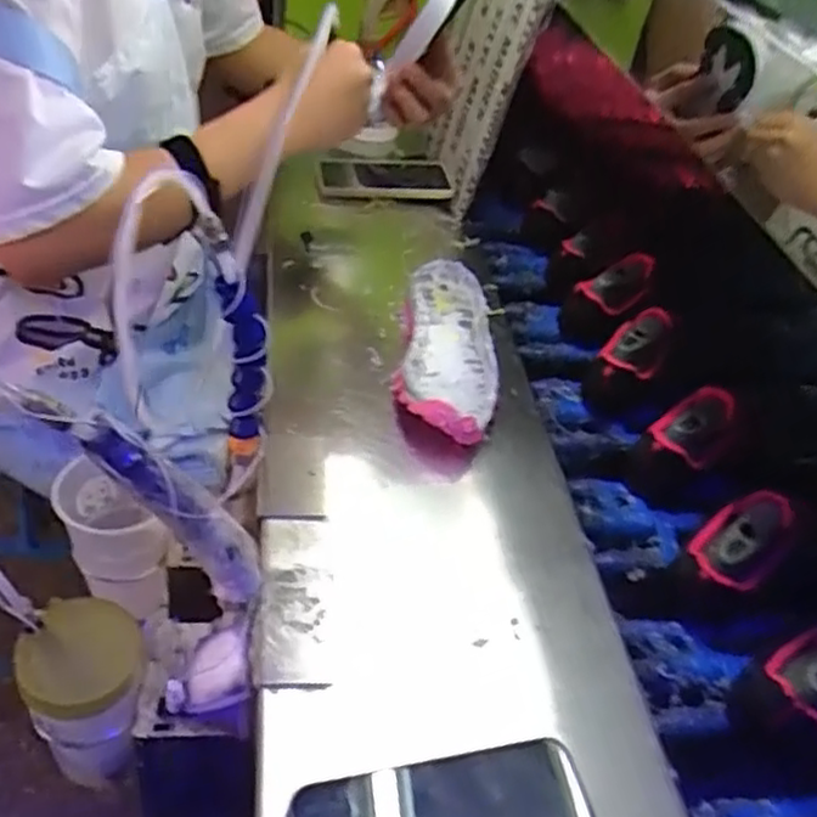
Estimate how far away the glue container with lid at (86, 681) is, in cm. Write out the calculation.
Edges: (88, 596), (88, 787)
True span: about 12.9 cm
Span in the image = 787 - 596 = 191 px
Focal length: about 820 px
Distance from the camera = focal length * true span / span in the image = 820 * 12.9 / 191 = 55.4 cm
